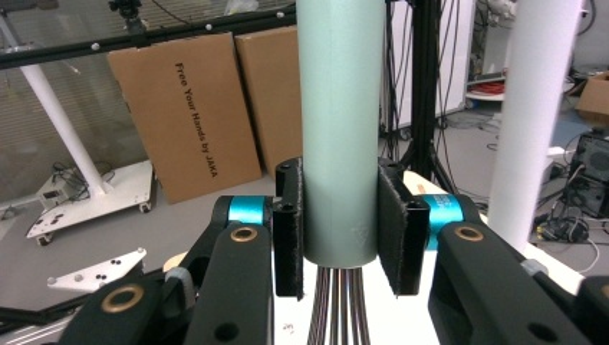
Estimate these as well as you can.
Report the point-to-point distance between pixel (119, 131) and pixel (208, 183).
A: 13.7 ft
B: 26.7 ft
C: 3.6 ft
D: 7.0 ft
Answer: C
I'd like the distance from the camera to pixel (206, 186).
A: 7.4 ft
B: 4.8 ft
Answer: A
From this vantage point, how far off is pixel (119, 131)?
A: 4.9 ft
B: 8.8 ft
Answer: B
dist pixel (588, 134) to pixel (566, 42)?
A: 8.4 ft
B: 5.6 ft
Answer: B
